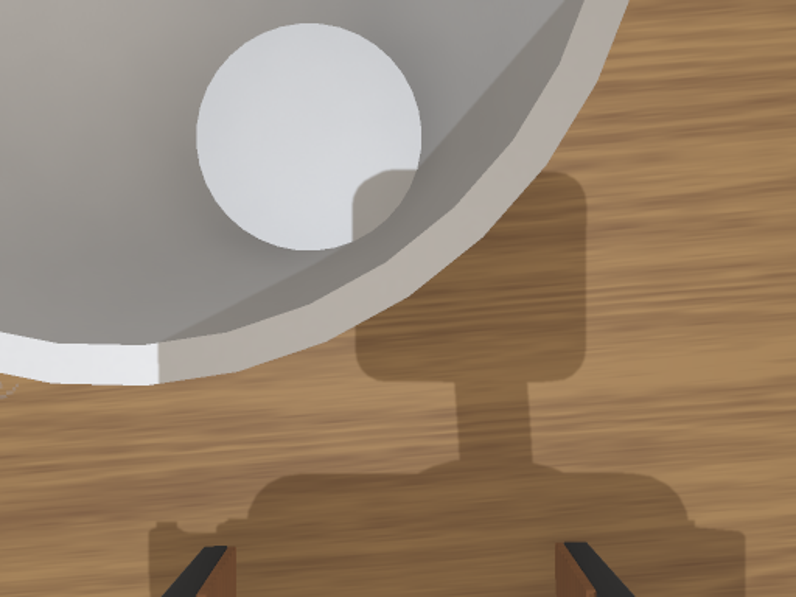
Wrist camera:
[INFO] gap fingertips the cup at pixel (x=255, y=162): 9.4 centimetres
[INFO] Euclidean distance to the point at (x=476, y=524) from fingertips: 2.1 centimetres
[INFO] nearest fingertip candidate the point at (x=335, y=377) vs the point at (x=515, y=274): The point at (x=335, y=377)
